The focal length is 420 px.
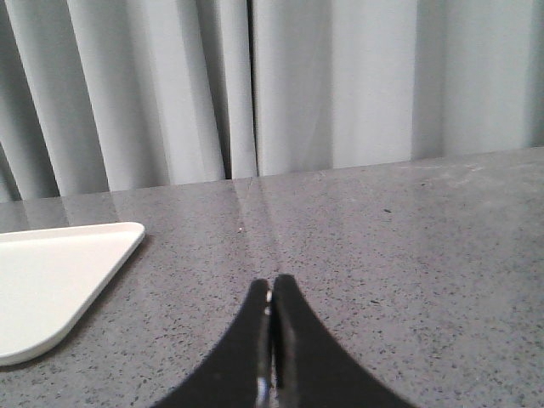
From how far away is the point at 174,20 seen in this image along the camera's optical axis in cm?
57.8

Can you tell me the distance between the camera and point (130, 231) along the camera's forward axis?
0.474 meters

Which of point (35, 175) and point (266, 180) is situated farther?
point (35, 175)

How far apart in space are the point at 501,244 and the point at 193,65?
0.454 meters

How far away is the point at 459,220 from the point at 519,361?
203 millimetres

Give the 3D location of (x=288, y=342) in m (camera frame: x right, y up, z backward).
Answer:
(0.004, -0.028, -0.080)

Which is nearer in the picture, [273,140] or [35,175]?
[273,140]

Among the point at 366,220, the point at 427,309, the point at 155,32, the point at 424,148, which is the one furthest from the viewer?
the point at 424,148

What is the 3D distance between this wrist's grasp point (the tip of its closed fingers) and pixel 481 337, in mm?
199

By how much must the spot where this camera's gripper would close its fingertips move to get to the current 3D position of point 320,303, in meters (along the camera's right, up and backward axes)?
(0.035, -0.049, -0.194)

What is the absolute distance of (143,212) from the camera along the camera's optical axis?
55.6 centimetres

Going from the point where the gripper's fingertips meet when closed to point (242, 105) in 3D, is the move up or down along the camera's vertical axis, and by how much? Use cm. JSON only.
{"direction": "up", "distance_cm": 16.3}

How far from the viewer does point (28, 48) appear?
2.026 feet

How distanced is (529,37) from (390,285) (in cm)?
46.7

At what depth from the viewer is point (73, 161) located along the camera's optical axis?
687 mm

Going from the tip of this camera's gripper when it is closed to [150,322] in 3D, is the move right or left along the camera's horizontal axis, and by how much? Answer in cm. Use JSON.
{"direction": "left", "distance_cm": 9.2}

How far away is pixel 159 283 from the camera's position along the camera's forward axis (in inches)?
14.47

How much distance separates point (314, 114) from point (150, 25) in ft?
0.891

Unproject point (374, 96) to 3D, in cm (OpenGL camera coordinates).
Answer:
(15.8, 14.7, -63.2)

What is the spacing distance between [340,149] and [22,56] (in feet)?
1.638

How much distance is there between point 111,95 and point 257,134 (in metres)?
0.225

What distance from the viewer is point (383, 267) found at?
13.79 inches

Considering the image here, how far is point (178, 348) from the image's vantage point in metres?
0.280

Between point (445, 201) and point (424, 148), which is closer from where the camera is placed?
point (445, 201)

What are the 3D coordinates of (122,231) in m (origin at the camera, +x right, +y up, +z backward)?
(-0.167, -0.043, -0.478)

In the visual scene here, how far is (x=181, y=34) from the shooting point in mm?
583

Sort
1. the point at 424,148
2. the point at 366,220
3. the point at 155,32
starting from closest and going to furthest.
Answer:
the point at 366,220 → the point at 155,32 → the point at 424,148
